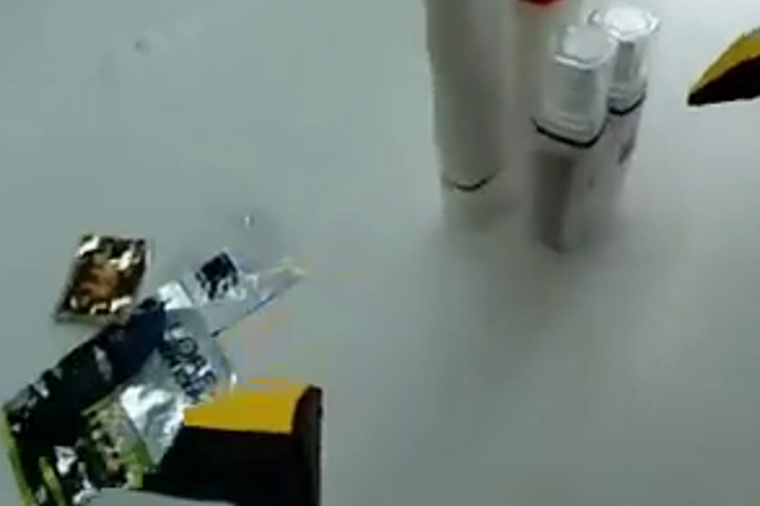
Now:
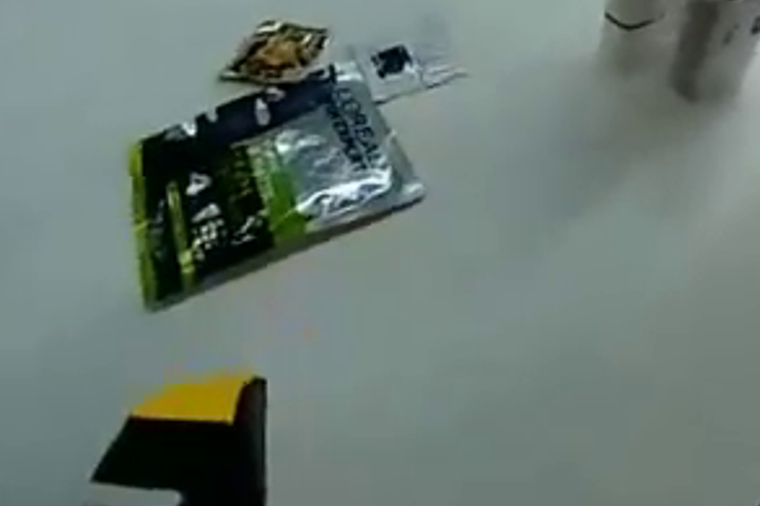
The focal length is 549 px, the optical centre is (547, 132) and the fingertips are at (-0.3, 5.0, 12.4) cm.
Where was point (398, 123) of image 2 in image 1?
[237, 361]
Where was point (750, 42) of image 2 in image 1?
[620, 170]
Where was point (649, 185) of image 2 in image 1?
[538, 366]
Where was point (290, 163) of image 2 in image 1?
[143, 429]
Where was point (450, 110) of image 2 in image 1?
[291, 328]
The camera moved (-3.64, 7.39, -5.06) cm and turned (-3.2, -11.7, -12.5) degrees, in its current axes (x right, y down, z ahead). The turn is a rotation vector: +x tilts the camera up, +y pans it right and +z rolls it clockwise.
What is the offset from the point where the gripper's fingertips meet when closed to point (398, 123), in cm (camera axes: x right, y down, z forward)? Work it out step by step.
Same point in image 1: (237, 361)
Lens distortion: too large to triangulate
Depth ≈ 30.8 cm
Right of the camera ≈ -8.6 cm
Down from the camera ≈ -0.6 cm
From the fingertips = (right, down, depth) − fingertips = (-8.6, -0.6, 30.8) − (-0.3, 5.0, 12.4) = (-8.3, -5.6, 18.4) cm
Between the fingers? no
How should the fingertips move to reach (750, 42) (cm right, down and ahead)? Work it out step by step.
Same point in image 1: (620, 170)
Lens distortion: small
Corrected for the turn = (620, 170) rotated by (3.2, 11.7, 12.5) degrees = (730, 169)
Disparity in y = 169 − 42 = 127 px
Pixels from centre = 169 − 132 = 37 px
Depth = (focal length × move down − pixels from centre × move ahead) ÷ disparity = (549 × 7.39 − 37 × (-5.06)) ÷ 127 = (4057.11 − (-187.22)) ÷ 127 = 4244.33 ÷ 127 = 33.4 cm
Right of the camera ≈ 13.2 cm
Down from the camera ≈ -5.8 cm
From the fingertips = (right, down, depth) − fingertips = (13.2, -5.8, 33.4) − (-0.3, 5.0, 12.4) = (13.5, -10.8, 21.0) cm
Between the fingers? no
